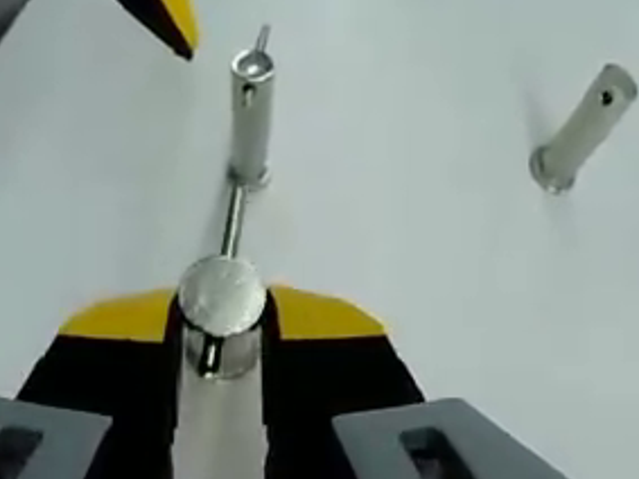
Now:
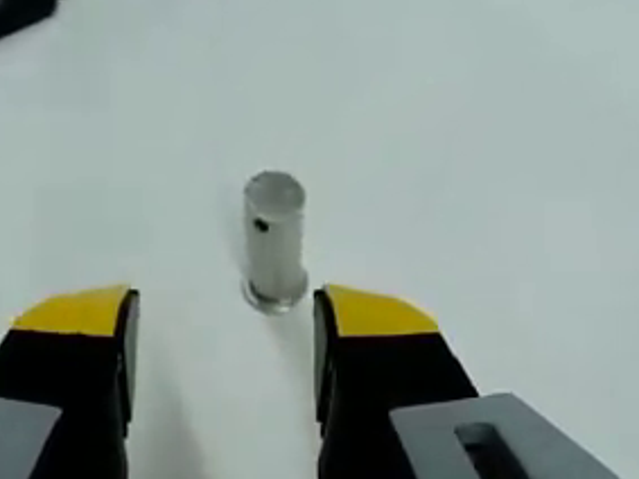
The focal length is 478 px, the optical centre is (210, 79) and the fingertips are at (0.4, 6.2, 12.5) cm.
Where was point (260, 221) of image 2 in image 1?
[607, 94]
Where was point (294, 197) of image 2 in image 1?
[629, 90]
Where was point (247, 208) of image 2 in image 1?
[600, 80]
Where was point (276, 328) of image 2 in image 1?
[550, 208]
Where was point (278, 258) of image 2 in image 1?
[587, 138]
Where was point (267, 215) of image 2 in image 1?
[617, 91]
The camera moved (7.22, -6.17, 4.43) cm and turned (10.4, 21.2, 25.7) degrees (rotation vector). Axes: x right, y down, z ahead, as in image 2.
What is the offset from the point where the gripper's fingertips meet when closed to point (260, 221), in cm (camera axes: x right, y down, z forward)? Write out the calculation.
Match in image 1: (607, 94)
Lens distortion: too large to triangulate
Depth by eye ≈ 14.0 cm
Right of the camera = (x − centre x) × depth ÷ focal length = (260 − 210) × 14.0 ÷ 478 = 1.5 cm
Down from the camera = (y − centre y) × depth ÷ focal length = (221 − 79) × 14.0 ÷ 478 = 4.2 cm
From the fingertips = (right, down, depth) − fingertips = (1.5, 4.2, 14.0) − (0.4, 6.2, 12.5) = (1.1, -2.0, 1.5) cm
Is that point where the fingertips would close? no
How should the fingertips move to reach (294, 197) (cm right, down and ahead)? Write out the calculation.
Match in image 1: (629, 90)
Lens distortion: too large to triangulate
Depth by eye ≈ 14.0 cm
Right of the camera ≈ 2.6 cm
Down from the camera ≈ 3.6 cm
From the fingertips = (right, down, depth) − fingertips = (2.6, 3.6, 14.0) − (0.4, 6.2, 12.5) = (2.2, -2.6, 1.5) cm
Is that point where the fingertips would close? no
